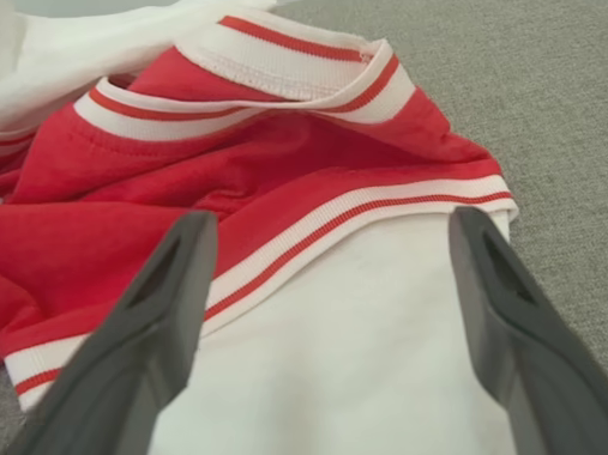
How far is the spot at column 347, row 12 from me, looking through this camera, in cm? Reply in plain English. About 33.8cm from the camera.
How far back from the lens is the spot at column 548, row 266, in cm? Reply in plain English. The depth is 16.9cm.
Tell me how far into the scene the spot at column 271, row 78 sits, measured from the camera. I need it in cm. Reply in plain English. Its depth is about 16.8cm.
